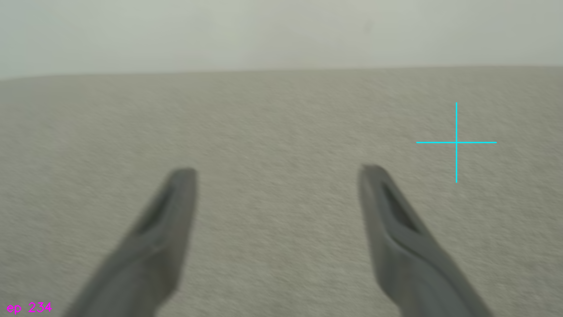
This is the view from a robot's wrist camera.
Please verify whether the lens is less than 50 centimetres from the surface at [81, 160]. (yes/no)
Yes.
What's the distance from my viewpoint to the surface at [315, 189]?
Approximately 24 centimetres.
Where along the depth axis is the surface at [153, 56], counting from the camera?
Approximately 67 centimetres.
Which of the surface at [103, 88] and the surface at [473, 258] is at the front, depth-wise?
The surface at [473, 258].
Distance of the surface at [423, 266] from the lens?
Approximately 8 centimetres.
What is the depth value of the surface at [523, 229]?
Approximately 20 centimetres.
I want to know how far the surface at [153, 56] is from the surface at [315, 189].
Approximately 52 centimetres.
